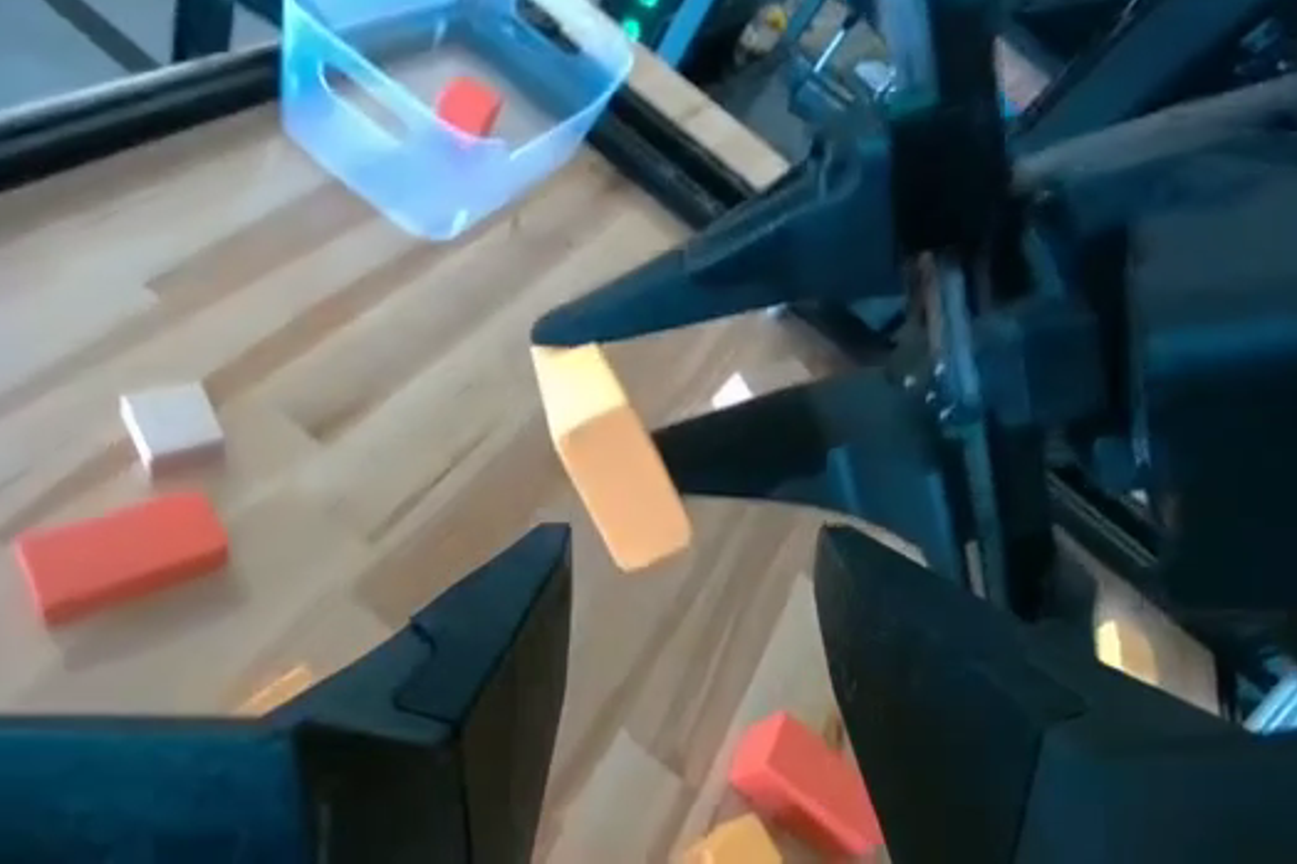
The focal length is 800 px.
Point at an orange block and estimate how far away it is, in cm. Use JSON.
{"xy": [97, 563], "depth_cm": 27.8}
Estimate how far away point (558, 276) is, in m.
0.49
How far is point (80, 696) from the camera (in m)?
0.27
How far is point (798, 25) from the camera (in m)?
2.56
